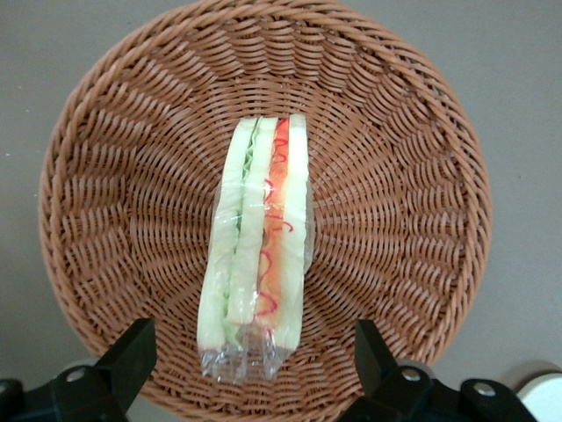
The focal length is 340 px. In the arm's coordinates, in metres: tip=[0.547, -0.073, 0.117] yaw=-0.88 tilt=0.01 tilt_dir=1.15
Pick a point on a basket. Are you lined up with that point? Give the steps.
Basket: at (394, 177)
Where the gripper would land: (258, 324)
Gap right in the picture ≈ 0.095 m
Gap up in the picture ≈ 0.065 m
Picture right, in the arm's axes = (cos(yaw), sin(yaw)) = (cos(-0.88), sin(-0.88)) = (0.637, -0.771)
Picture up, in the arm's axes = (-sin(yaw), cos(yaw)) = (0.771, 0.637)
Move = gap right × picture right + gap up × picture up = 0.095 × (0.637, -0.771) + 0.065 × (0.771, 0.637) = (0.111, -0.032) m
Goal = tip + move = (0.547, -0.073) + (0.111, -0.032) = (0.658, -0.105) m
Distance to move = √(0.111² + (-0.032)²) = 0.116 m
Lined up (within 0.02 m)? 0.116 ≥ 0.02, so no
